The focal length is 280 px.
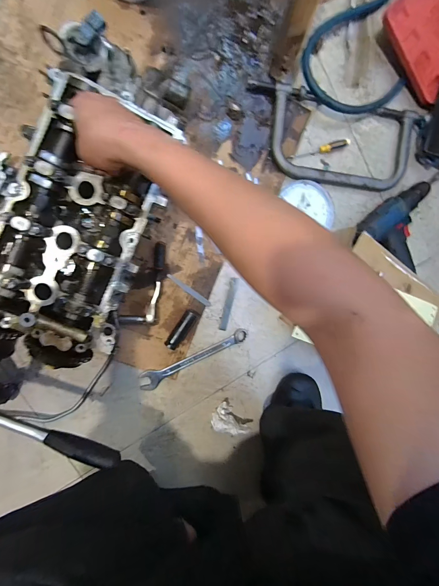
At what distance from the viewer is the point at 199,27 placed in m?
0.52

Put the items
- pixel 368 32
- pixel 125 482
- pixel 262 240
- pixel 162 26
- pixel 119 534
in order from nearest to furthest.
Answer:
pixel 262 240
pixel 119 534
pixel 125 482
pixel 162 26
pixel 368 32

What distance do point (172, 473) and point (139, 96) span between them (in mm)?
663

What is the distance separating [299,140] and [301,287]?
462 millimetres

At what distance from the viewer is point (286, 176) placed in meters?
0.56

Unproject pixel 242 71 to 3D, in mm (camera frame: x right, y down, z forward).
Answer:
(43, -413, 531)

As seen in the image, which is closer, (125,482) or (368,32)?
(125,482)

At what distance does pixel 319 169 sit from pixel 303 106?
137 mm

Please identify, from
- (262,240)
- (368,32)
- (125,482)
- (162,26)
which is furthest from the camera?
(368,32)

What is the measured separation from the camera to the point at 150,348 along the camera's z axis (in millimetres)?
542

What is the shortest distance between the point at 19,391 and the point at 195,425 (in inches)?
12.89

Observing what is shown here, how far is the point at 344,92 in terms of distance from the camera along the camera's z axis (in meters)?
0.57

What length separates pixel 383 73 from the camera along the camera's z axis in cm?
57.6

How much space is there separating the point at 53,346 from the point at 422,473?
0.39 meters

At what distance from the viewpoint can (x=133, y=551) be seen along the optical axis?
34.7 centimetres

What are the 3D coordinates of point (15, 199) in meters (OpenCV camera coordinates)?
(-0.270, -0.124, 0.377)

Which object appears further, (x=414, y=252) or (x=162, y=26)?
(x=414, y=252)

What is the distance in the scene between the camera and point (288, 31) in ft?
1.72

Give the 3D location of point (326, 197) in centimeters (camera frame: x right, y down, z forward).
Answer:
(21.1, -18.8, 56.2)

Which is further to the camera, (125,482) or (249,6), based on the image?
(249,6)

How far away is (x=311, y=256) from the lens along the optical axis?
0.21 m

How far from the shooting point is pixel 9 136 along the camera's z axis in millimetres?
476

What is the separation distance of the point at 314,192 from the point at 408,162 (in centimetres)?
22.5
